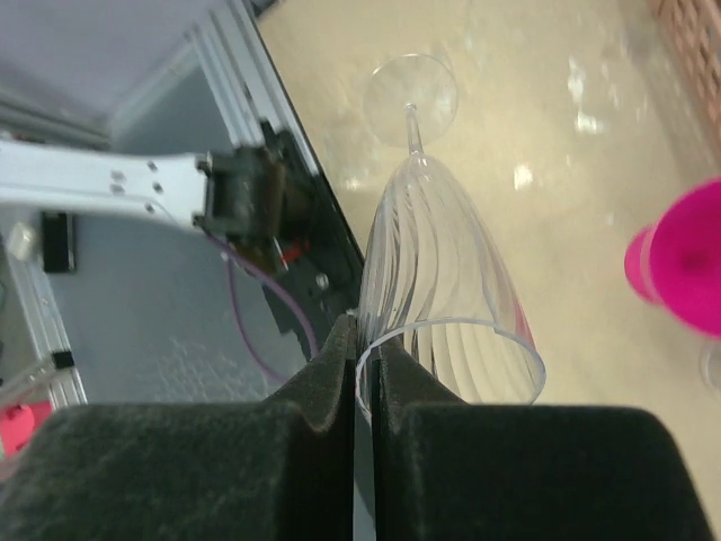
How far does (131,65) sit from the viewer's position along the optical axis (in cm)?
58.6

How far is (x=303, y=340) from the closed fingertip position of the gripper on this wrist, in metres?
0.371

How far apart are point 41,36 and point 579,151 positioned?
0.596 metres

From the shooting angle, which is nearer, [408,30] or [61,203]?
[61,203]

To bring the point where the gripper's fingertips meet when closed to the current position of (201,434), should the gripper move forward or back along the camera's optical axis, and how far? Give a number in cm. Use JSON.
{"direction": "back", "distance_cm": 11.6}

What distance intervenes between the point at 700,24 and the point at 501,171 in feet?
0.571

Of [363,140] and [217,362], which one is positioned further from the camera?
[217,362]

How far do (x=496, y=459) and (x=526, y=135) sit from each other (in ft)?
1.417

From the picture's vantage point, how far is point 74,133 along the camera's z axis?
60.6cm

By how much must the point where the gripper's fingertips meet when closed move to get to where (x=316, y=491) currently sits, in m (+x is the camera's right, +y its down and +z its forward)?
(-0.005, 0.009, -0.100)

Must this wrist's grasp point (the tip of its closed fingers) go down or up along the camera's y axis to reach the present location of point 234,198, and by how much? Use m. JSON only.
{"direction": "up", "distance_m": 0.080}

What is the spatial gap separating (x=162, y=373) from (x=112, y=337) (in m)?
0.115

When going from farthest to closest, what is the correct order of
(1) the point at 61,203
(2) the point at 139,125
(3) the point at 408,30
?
(2) the point at 139,125
(3) the point at 408,30
(1) the point at 61,203

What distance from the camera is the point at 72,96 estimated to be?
59.1 cm

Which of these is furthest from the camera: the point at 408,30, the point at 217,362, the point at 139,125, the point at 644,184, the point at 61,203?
the point at 139,125

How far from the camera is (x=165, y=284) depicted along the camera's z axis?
60.3 centimetres

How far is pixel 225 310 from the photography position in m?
0.557

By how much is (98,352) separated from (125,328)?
72 millimetres

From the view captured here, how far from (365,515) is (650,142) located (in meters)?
0.457

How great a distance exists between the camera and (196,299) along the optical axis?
22.77 inches

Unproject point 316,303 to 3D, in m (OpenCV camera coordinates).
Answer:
(-0.058, 0.031, 0.499)

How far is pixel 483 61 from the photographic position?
1.411 feet

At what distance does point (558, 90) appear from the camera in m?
0.402

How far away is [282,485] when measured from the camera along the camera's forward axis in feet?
0.110

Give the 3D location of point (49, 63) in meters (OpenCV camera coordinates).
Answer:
(-0.391, -0.261, 0.535)

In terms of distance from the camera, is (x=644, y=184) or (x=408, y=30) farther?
(x=408, y=30)

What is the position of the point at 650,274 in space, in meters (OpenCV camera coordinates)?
(0.151, -0.001, 0.233)
